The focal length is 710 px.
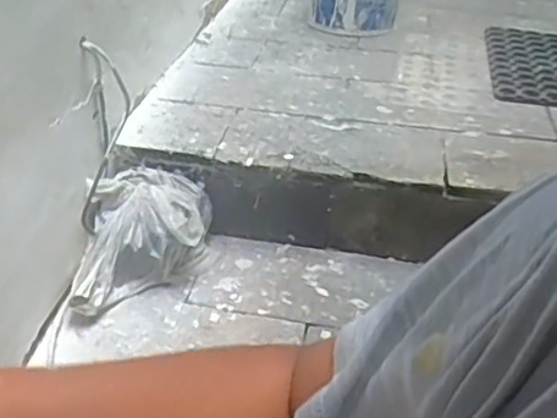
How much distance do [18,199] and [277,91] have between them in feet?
1.798

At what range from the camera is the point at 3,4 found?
650 mm

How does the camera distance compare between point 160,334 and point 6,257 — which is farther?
point 160,334

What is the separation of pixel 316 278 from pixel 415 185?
0.576ft

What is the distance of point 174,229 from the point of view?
0.888 m

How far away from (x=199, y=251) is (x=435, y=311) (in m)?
0.682

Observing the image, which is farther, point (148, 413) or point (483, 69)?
point (483, 69)

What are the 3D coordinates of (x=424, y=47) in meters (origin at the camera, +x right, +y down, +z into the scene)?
(0.277, -0.307, 1.350)

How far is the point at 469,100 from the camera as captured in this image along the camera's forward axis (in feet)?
3.713

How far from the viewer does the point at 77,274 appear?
86.6 centimetres

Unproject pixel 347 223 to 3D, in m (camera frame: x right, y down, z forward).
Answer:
(0.093, 0.019, 0.967)

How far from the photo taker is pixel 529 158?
3.204 feet

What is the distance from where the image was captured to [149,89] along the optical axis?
1.122 m

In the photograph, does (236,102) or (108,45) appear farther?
(236,102)

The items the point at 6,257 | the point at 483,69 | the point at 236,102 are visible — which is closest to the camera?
the point at 6,257

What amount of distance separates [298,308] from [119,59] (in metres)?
0.435

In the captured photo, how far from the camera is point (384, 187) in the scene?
0.931m

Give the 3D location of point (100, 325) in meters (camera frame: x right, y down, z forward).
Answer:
(-0.207, 0.136, 0.837)

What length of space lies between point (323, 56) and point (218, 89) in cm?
25.1

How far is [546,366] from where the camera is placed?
241 mm

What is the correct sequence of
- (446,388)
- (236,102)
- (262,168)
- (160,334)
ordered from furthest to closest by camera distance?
(236,102) → (262,168) → (160,334) → (446,388)

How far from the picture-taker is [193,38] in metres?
1.310

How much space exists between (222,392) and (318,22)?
1.105 metres
